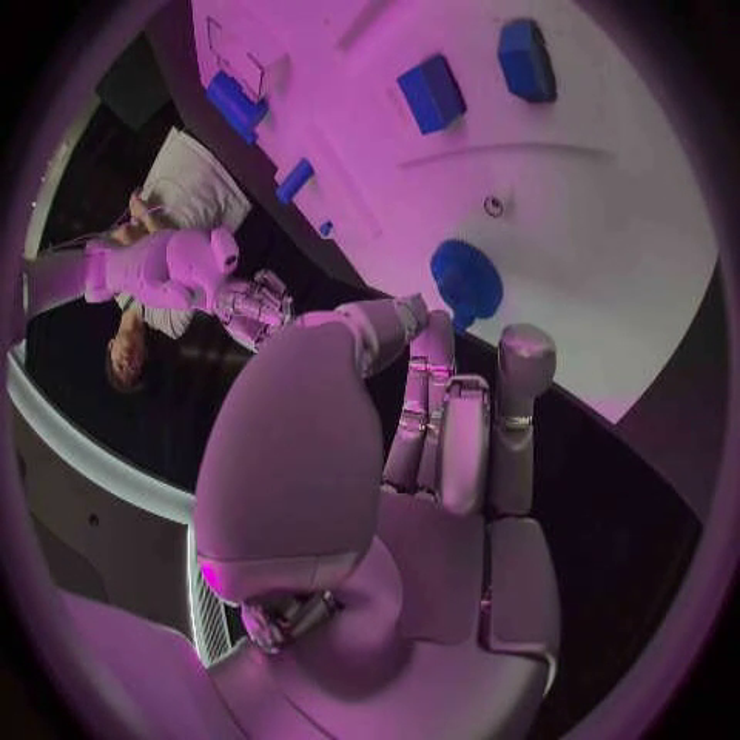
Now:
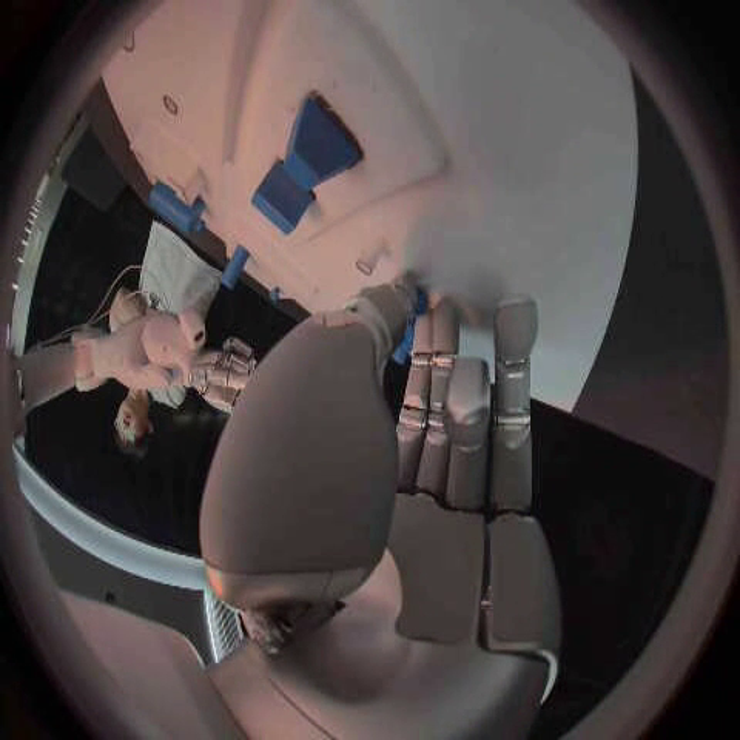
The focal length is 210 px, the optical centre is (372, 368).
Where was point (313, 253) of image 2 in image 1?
[402, 184]
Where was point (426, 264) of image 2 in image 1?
[541, 230]
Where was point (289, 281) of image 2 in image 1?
[350, 216]
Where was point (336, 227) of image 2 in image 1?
[454, 159]
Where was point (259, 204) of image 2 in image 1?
[406, 87]
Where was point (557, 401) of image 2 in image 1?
[601, 410]
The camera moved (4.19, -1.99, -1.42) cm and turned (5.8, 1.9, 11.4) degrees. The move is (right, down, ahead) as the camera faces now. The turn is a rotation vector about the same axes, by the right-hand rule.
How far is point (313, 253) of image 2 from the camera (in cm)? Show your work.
Same point in image 1: (402, 184)
Lens distortion: too large to triangulate
Estimated depth: about 14.7 cm
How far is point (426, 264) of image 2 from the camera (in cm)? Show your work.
Same point in image 1: (541, 230)
Lens distortion: too large to triangulate
Estimated depth: about 9.7 cm
